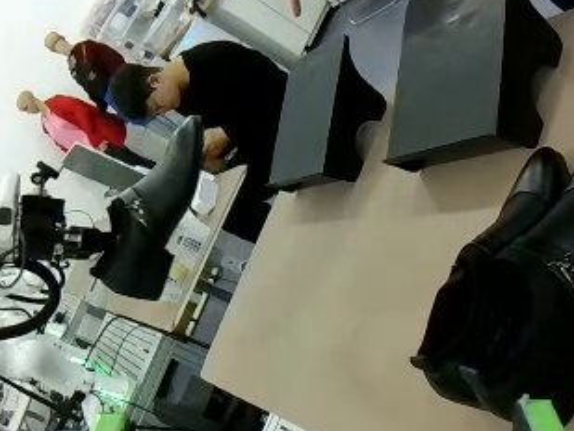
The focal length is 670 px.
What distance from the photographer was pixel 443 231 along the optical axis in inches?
31.80

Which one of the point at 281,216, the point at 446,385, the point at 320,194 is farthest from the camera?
the point at 281,216

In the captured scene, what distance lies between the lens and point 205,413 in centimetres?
217.5

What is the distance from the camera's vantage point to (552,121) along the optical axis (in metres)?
0.717

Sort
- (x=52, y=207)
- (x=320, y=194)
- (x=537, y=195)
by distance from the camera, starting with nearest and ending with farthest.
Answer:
(x=537, y=195) < (x=52, y=207) < (x=320, y=194)

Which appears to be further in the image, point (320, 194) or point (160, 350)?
point (160, 350)

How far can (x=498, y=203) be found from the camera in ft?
2.415

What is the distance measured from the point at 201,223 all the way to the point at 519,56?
161.4 cm

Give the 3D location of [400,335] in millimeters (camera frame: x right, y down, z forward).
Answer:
(134, 141, 780)

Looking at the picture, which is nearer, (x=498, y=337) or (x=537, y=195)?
(x=498, y=337)

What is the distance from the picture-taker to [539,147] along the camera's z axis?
654mm

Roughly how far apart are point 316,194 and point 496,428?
66.7cm

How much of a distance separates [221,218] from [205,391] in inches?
22.81

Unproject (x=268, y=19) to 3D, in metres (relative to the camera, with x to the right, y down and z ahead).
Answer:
(-0.130, -1.347, 4.509)

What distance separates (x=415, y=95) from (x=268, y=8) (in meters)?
3.863

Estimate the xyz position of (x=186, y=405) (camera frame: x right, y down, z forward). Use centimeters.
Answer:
(-33.0, 62.1, 213.3)

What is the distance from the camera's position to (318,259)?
1066 mm

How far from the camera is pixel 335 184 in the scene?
114.7cm

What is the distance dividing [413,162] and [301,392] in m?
0.344

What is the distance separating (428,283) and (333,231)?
0.975 feet

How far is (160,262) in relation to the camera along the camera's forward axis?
3.026 feet

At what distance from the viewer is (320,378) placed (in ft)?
2.899

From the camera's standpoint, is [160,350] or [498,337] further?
[160,350]
